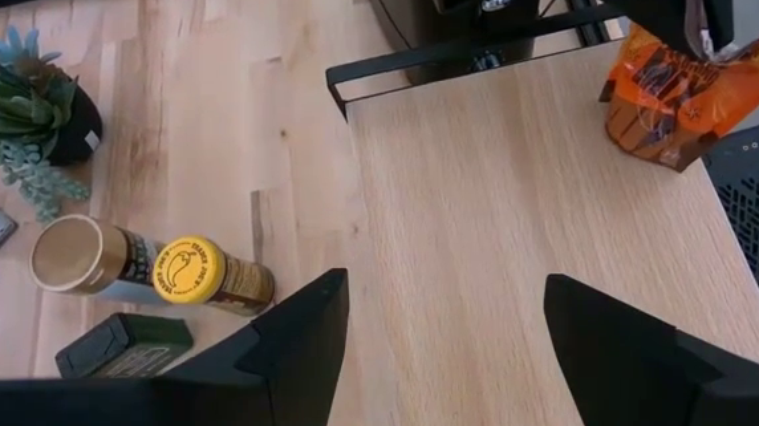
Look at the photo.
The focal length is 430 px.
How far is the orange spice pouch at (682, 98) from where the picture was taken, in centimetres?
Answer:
Looks like 19.5 cm.
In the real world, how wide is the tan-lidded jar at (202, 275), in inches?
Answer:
Roughly 1.7 in.
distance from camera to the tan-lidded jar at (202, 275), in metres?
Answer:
Approximately 0.298 m.
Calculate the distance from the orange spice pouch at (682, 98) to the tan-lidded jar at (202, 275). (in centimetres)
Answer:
It comes to 30.3 cm.
